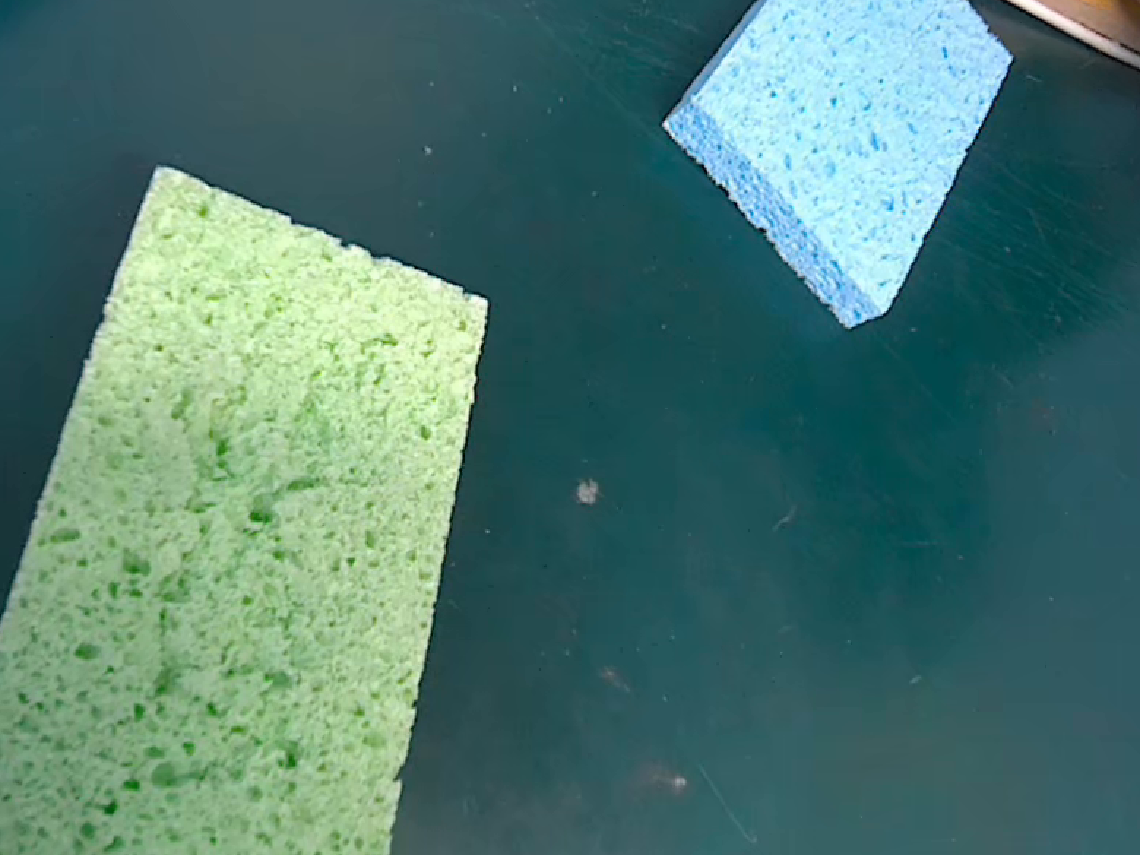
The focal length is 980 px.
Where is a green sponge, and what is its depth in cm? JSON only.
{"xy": [181, 756], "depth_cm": 15.4}
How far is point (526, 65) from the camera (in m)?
0.245
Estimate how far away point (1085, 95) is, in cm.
34.5
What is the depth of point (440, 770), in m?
0.192
